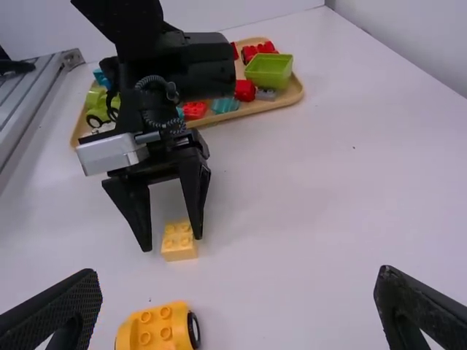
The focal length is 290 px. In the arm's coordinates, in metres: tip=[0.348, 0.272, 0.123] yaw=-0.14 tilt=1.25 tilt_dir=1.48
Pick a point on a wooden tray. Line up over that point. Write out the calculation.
Wooden tray: pixel (293, 96)
Where the gripper would land: below the picture
Offset right in the picture ≈ 0.070 m
Offset up in the picture ≈ 0.358 m
Picture right, in the arm's axes = (cos(yaw), sin(yaw)) = (cos(-0.14), sin(-0.14)) = (0.990, -0.140)
Picture up, in the arm's axes = (-sin(yaw), cos(yaw)) = (0.140, 0.990)
Move = offset right × picture right + offset up × picture up = 0.070 × (0.990, -0.140) + 0.358 × (0.140, 0.990) = (0.119, 0.345) m
Target = tip + move = (0.348, 0.272) + (0.119, 0.345) = (0.467, 0.617) m
Distance to move = √(0.119² + 0.345²) = 0.365 m
Lined up before moving (within 0.02 m)? 0.365 ≥ 0.02, so no
